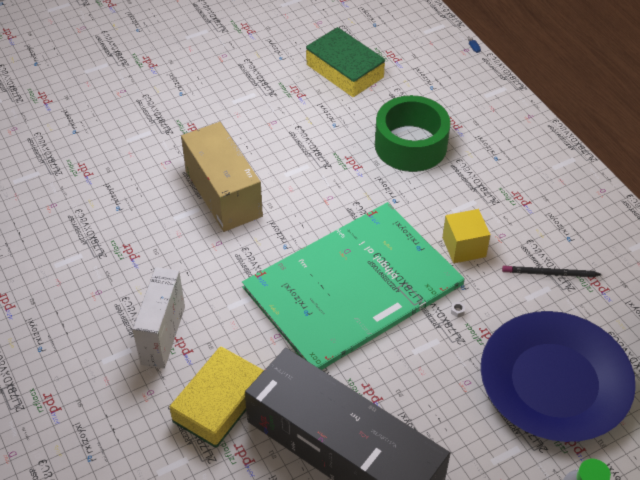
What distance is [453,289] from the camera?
130.9 cm

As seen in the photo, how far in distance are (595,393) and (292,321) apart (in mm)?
362

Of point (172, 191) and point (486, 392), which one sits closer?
point (486, 392)

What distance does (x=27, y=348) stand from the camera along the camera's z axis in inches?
49.42

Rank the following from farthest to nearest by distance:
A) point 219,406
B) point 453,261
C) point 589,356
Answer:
point 453,261, point 589,356, point 219,406

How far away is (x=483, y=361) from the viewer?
122.4 cm

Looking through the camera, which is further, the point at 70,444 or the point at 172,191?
the point at 172,191

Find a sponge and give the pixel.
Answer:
[215,397]

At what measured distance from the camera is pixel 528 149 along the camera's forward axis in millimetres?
1469

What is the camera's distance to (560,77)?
2507mm

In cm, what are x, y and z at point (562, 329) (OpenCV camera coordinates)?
(29.0, 10.7, 126.1)

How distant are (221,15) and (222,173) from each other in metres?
0.412

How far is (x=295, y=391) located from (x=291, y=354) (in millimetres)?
48

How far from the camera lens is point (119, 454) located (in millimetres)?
1166

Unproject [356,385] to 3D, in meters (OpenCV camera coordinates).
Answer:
(0.042, 0.169, 1.224)

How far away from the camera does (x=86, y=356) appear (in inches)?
49.14

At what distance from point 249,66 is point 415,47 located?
255mm

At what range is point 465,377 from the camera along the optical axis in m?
1.231
